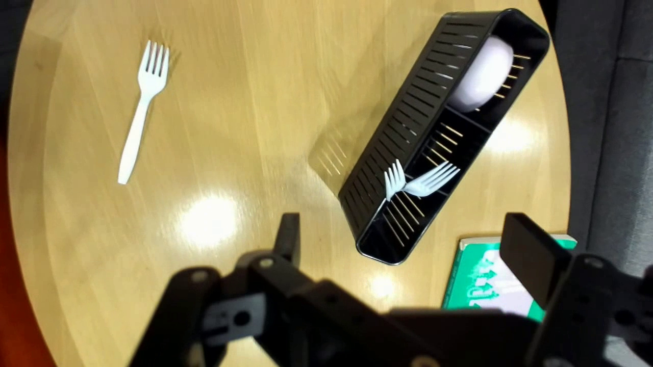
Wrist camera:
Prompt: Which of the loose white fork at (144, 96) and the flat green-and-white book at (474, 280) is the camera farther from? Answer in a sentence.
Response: The flat green-and-white book is more distant.

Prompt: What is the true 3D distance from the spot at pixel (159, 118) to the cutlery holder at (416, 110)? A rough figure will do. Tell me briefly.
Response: Just about 263 mm.

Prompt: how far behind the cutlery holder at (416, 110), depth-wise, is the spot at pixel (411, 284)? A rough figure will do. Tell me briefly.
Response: 192 mm behind.

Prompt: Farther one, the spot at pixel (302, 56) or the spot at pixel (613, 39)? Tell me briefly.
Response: Farther: the spot at pixel (613, 39)

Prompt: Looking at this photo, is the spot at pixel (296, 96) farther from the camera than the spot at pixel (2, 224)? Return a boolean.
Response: False

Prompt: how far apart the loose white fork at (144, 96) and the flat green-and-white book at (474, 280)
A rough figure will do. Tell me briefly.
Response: 521 mm or so.

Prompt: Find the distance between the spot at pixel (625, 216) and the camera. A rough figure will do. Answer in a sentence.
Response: The camera is 804 mm from the spot at pixel (625, 216).

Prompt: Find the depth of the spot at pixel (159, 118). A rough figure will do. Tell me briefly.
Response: Estimated at 388 mm.

